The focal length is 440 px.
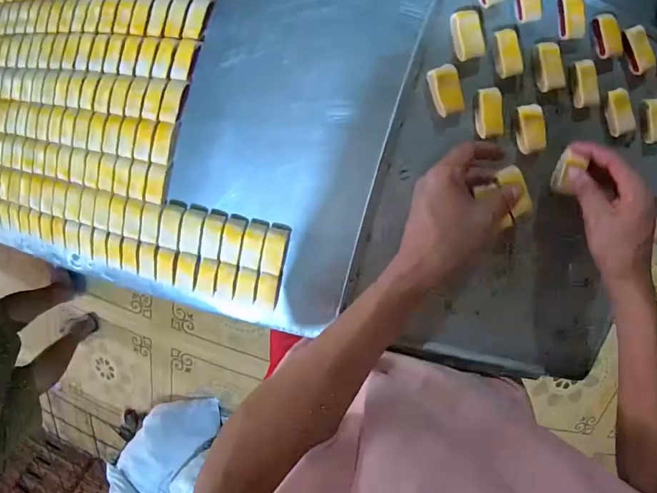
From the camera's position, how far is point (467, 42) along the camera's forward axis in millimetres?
376

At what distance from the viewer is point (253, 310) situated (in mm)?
518

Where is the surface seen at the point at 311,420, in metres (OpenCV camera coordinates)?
(-0.018, 0.135, 0.329)

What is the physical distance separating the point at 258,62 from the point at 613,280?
0.42 metres

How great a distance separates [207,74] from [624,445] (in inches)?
22.70

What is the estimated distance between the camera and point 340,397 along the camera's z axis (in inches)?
13.68

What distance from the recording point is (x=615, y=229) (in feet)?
1.07

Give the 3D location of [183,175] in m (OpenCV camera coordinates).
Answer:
(-0.175, -0.082, 0.499)

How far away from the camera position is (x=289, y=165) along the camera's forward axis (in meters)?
0.48

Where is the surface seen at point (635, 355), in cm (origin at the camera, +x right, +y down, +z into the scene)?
(26.6, 9.8, 31.2)

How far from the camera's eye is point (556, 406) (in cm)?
136.1

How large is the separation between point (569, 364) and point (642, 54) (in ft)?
1.26

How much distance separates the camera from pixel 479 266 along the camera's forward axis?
0.47m

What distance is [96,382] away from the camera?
1.68 metres

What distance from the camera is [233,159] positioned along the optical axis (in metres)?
0.48
